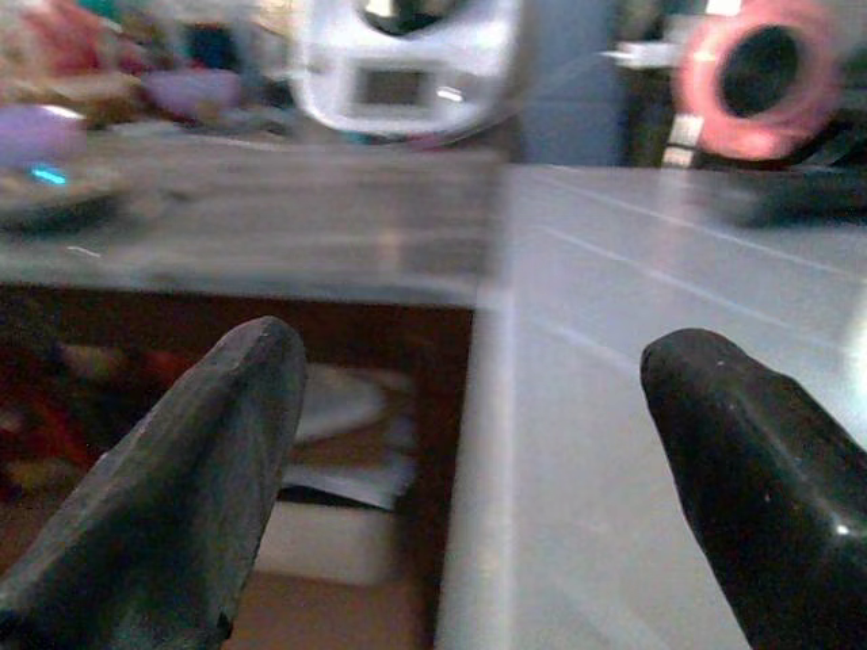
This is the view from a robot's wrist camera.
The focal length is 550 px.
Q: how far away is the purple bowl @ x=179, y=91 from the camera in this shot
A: 84.7 centimeters.
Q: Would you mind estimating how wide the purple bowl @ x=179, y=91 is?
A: 7.3 centimeters.
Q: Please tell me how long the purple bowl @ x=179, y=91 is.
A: 13.6 centimeters.
